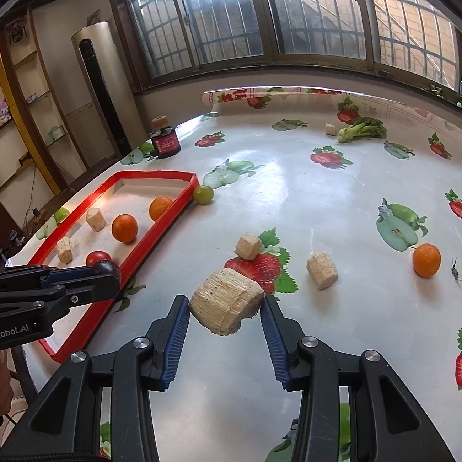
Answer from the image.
1. Judging by the image, how wide do you think the large beige chunk @ (226, 304) is?
3.5 centimeters
2. What depth would a depth sensor at the camera report for the green vegetable @ (361, 130)?
35.1 centimeters
3. What distance separates the large beige chunk @ (226, 304) from the camera?
10.5 centimeters
